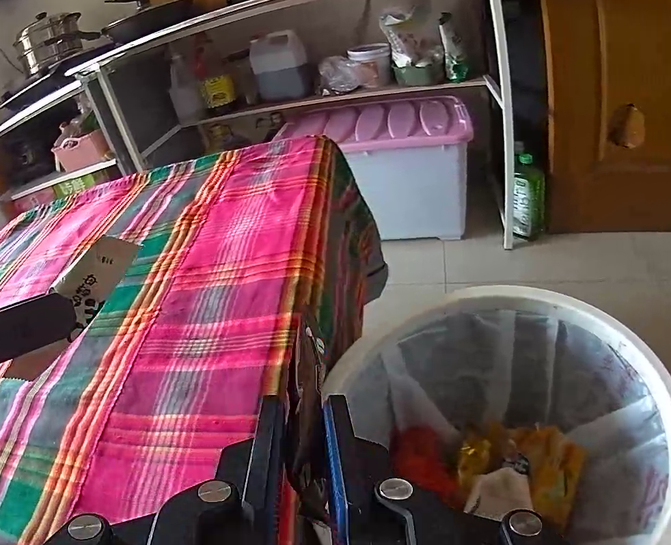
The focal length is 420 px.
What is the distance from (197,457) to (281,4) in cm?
99.9

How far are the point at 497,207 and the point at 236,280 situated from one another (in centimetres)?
110.3

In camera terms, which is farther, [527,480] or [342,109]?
[342,109]

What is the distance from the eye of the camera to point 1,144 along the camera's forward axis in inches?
46.76

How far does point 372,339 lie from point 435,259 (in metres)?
0.86

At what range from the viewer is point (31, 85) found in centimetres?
97.2

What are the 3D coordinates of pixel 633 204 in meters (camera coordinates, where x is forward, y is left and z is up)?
(0.978, -0.858, 0.211)

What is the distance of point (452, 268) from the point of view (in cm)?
106.8

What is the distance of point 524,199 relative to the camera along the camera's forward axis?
101.8 cm

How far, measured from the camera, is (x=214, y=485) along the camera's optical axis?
0.246 ft

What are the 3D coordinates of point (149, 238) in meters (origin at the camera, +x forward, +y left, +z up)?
(0.397, 0.187, 0.037)

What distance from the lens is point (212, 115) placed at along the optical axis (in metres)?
1.28

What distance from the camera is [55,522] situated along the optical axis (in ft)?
0.52

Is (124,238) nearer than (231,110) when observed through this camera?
Yes

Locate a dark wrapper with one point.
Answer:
(312,386)

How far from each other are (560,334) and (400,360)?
0.13m

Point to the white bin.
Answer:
[664,386]

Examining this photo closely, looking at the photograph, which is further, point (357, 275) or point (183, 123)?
point (183, 123)

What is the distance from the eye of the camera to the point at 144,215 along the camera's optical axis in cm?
44.7
